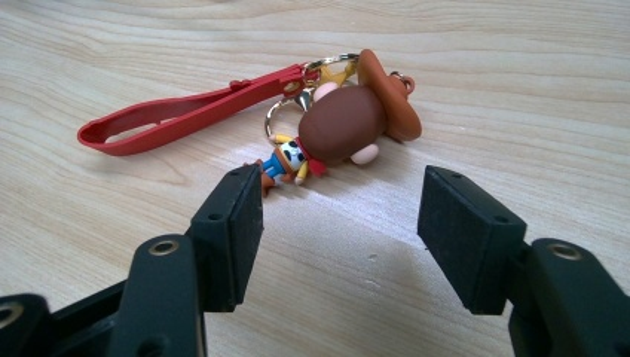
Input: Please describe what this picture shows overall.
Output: A toy keychain with a strap lies on a light wood-grain surface. The toy is a small cartoon figure with a big brown head and a brown hat, seen from behind. Two dark gripper fingers reach in from the bottom of the view.
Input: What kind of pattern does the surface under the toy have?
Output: It has a pale wood-grain pattern with fine streaks.
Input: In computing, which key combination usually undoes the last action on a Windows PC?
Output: Ctrl+Z
Input: Estimate the camera's range to the spot at (128, 173). [millimeters] A rough figure will do. Format: JSON
Output: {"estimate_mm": 149}
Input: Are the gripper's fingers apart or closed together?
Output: The gripper is open, with its fingers apart.
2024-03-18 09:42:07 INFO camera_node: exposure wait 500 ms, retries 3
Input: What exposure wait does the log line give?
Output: 500 ms
